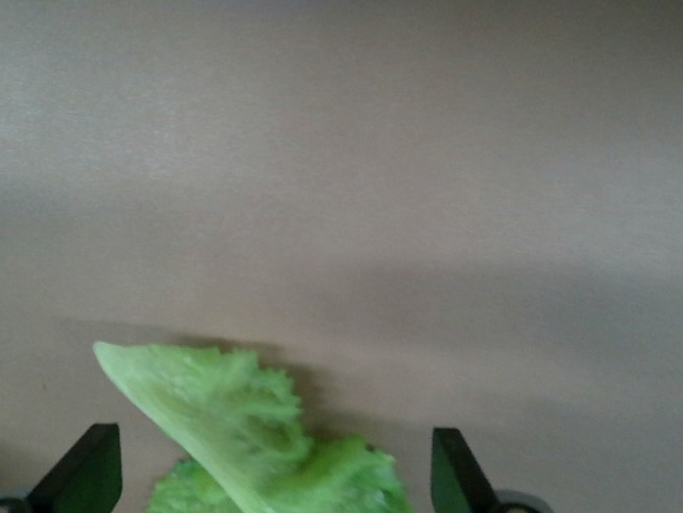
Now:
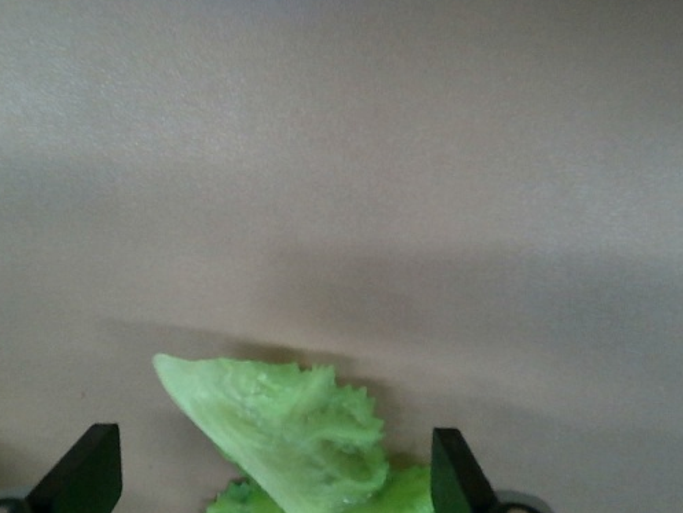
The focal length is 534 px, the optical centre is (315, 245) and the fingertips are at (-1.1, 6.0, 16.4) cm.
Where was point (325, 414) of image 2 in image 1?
[248, 393]
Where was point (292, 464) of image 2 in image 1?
[218, 435]
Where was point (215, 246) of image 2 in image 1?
[157, 252]
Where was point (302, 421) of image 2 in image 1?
[227, 398]
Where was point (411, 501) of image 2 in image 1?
[328, 468]
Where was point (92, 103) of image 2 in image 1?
[46, 130]
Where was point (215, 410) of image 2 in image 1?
[148, 389]
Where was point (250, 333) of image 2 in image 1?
[192, 327]
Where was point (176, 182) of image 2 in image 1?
[122, 196]
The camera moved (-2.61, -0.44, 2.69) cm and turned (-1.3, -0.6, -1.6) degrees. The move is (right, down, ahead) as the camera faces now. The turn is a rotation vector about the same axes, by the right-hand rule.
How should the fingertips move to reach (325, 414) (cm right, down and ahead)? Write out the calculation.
In image 1: (248, 393)
Lens distortion: small
Without the rotation = (248, 393) rotated by (1.3, 0.6, 1.6) degrees = (250, 378)
Disparity in x = 250 - 325 = -75 px
Pixels from centre = 250 - 315 = -65 px
Depth = (focal length * move right - pixels from centre * move ahead) / disparity = (534 * (-2.61) - (-65) * 2.69) / (-75) = (-1393.74 - (-174.85)) / (-75) = -1218.89 / (-75) = 16.3 cm
Right of the camera = (x - centre x) * depth / focal length = (325 - 315) * 16.3 / 534 = 0.3 cm
Down from the camera = (y - centre y) * depth / focal length = (414 - 245) * 16.3 / 534 = 5.2 cm
From the fingertips = (right, down, depth) - fingertips = (0.3, 5.2, 16.3) - (-1.1, 6.0, 16.4) = (1.4, -0.8, -0.1) cm
Between the fingers? yes
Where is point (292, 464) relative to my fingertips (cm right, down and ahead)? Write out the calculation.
In image 1: (218, 435)
Lens distortion: small
Without the rotation = (218, 435) rotated by (1.3, 0.6, 1.6) degrees = (219, 418)
Disparity in x = 219 - 292 = -73 px
Pixels from centre = 219 - 315 = -96 px
Depth = (focal length * move right - pixels from centre * move ahead) / disparity = (534 * (-2.61) - (-96) * 2.69) / (-73) = (-1393.74 - (-258.24)) / (-73) = -1135.5 / (-73) = 15.6 cm
Right of the camera = (x - centre x) * depth / focal length = (292 - 315) * 15.6 / 534 = -0.7 cm
Down from the camera = (y - centre y) * depth / focal length = (464 - 245) * 15.6 / 534 = 6.4 cm
From the fingertips = (right, down, depth) - fingertips = (-0.7, 6.4, 15.6) - (-1.1, 6.0, 16.4) = (0.4, 0.4, -0.8) cm
Between the fingers? yes
